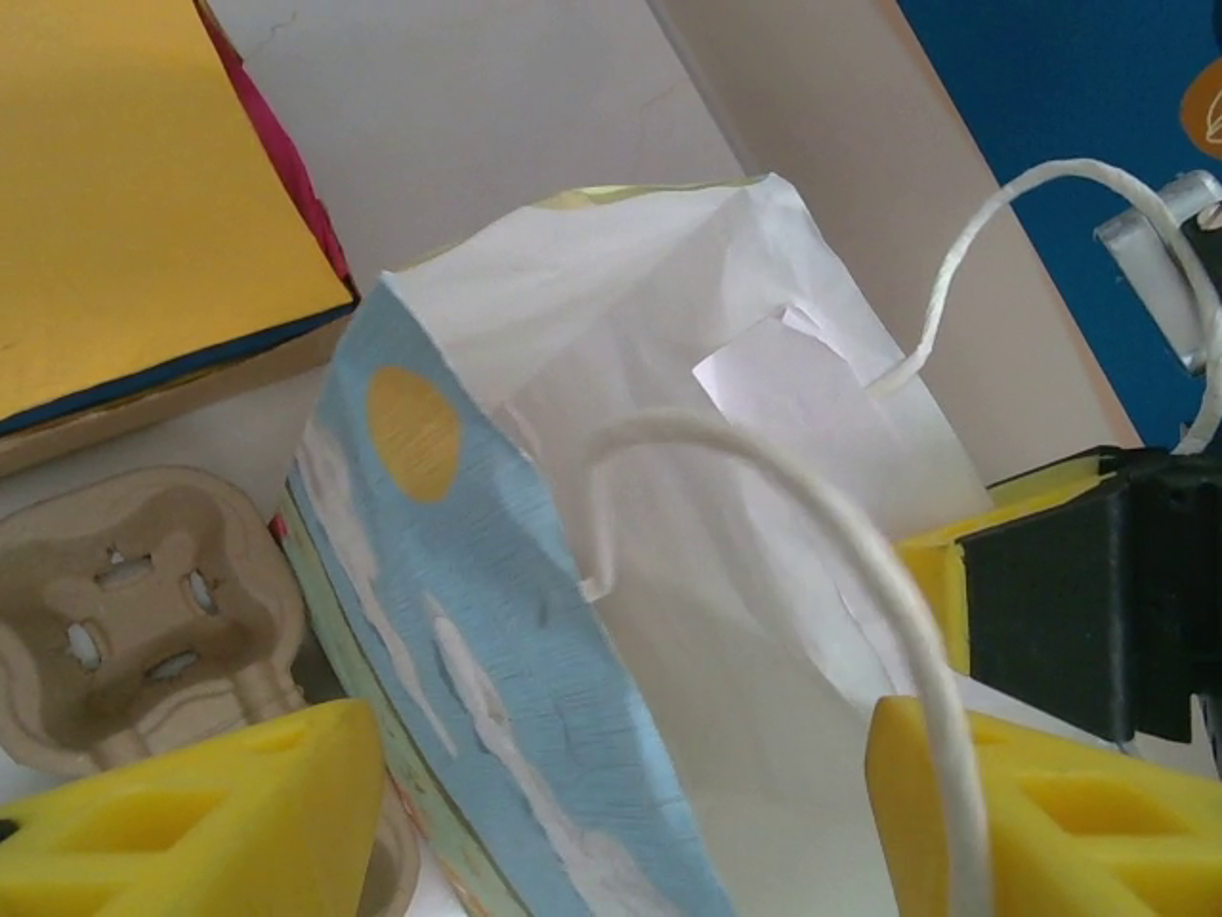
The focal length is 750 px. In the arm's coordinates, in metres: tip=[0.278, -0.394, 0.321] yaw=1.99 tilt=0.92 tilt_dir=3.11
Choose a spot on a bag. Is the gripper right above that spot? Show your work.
Bag: at (646, 755)
Going straight down, the gripper lands at: (322, 733)
Offset right in the image ~ 0.027 m
Offset up in the image ~ -0.004 m
Image right, in the arm's axes = (cos(yaw), sin(yaw)) = (cos(1.99), sin(1.99)) = (-0.407, 0.913)
Image up, in the arm's axes = (-sin(yaw), cos(yaw)) = (-0.913, -0.407)
Move = offset right * image right + offset up * image up = 0.027 * (-0.407, 0.913) + (-0.004) * (-0.913, -0.407) = (-0.007, 0.026) m
New position = tip + move = (0.278, -0.394) + (-0.007, 0.026) = (0.271, -0.368) m
Distance to move = sqrt((-0.007)**2 + 0.026**2) = 0.027 m
Lined up (within 0.02 m)? 0.027 >= 0.02, so no
